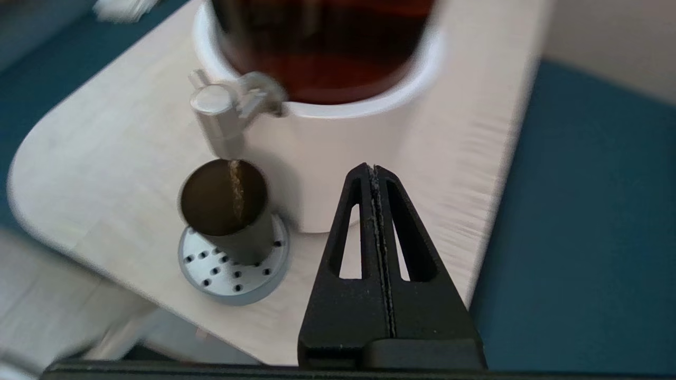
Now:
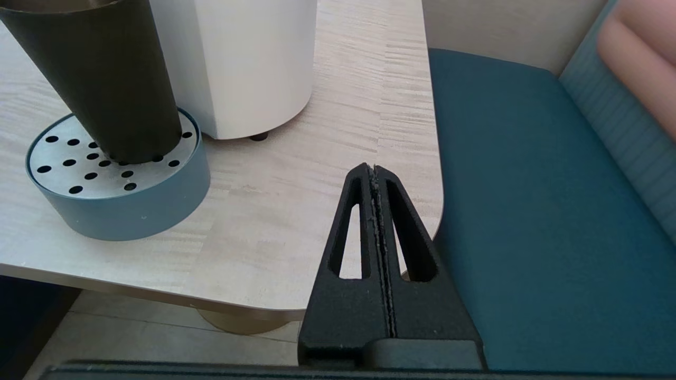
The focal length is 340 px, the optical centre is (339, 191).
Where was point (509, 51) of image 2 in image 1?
[636, 77]
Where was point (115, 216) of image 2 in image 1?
[226, 300]
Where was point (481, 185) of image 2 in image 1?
[534, 243]
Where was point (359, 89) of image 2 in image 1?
[428, 183]
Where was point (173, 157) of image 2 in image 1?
[267, 265]
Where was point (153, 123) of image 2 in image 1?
[259, 252]
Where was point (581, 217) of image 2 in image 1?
[624, 304]
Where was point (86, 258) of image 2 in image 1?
[204, 313]
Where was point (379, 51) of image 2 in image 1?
[462, 133]
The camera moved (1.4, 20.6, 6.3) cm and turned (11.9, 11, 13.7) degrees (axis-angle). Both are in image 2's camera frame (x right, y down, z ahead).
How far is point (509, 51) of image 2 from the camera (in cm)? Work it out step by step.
In image 1: (636, 77)
Lens distortion: small
Corrected for the turn = (636, 77) rotated by (-11.9, -11, -13.7) degrees = (504, 112)
Shift in y = 112 - 51 = 61 px
Pixels from centre = 112 - 191 = -79 px
Depth = (focal length * move down - pixels from centre * move ahead) / shift = (340 * 20.6 - (-79) * 6.3) / 61 = (7004 - (-497.7)) / 61 = 7501.7 / 61 = 123.0 cm
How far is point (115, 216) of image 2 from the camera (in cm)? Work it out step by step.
In image 1: (226, 300)
Lens distortion: small
Corrected for the turn = (226, 300) rotated by (-11.9, -11, -13.7) degrees = (176, 437)
Shift in y = 437 - 216 = 221 px
Pixels from centre = 437 - 191 = 246 px
Depth = (focal length * move down - pixels from centre * move ahead) / shift = (340 * 20.6 - 246 * 6.3) / 221 = (7004 - 1549.8) / 221 = 5454.2 / 221 = 24.7 cm
